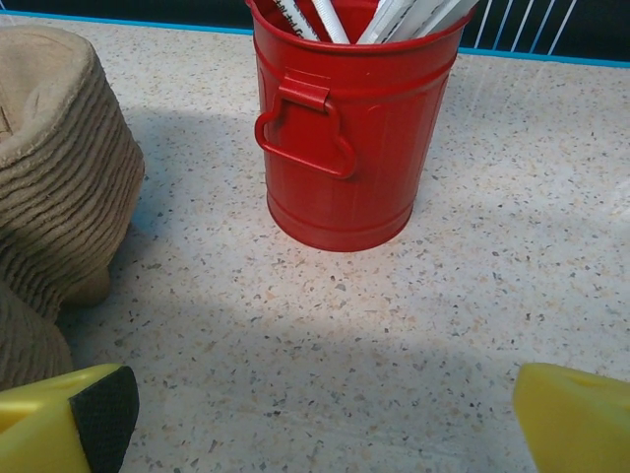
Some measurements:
Question: Say the depth of point (588, 400). I need it in m. Leave out the unit.
Answer: 0.069

Question: Say the depth of point (575, 377). I need it in m. Leave out the unit.
Answer: 0.079

Question: Say the depth of point (86, 205). I need it in m. Leave out the unit.
Answer: 0.143

